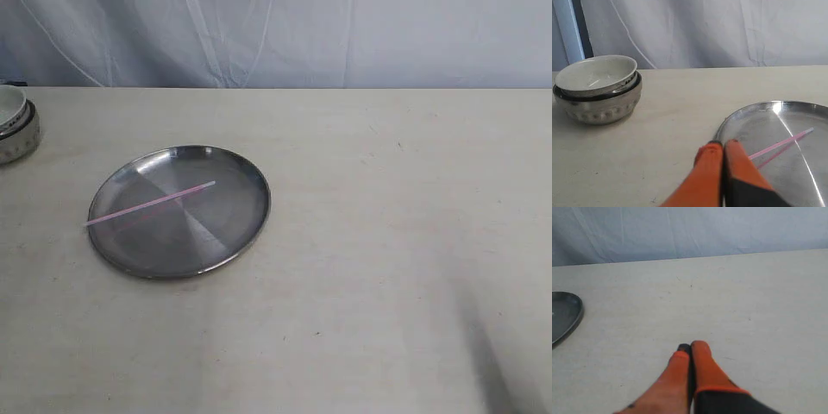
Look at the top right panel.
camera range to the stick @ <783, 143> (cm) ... 43.6
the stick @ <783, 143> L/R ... right
